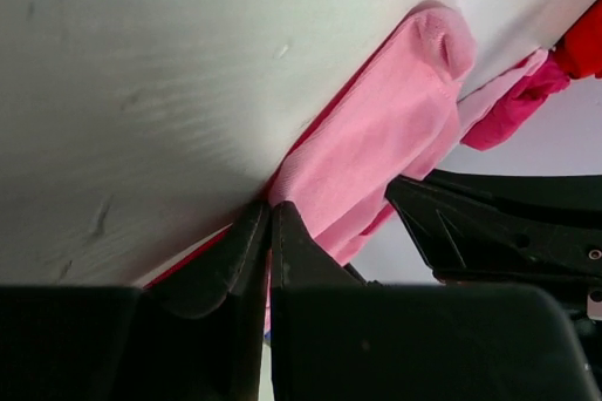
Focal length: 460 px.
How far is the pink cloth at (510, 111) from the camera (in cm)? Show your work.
Real size ≈ 17.7 cm
Edge pixels: (470, 147), (560, 68)
Size in the image = √((560 - 470)² + (147 - 68)²) = 120 px
Distance = focal length · real size / size in the image = 460 · 17.7 / 120 = 67.8 cm
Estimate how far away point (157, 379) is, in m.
0.04
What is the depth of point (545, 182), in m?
0.25
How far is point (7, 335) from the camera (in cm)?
3.2
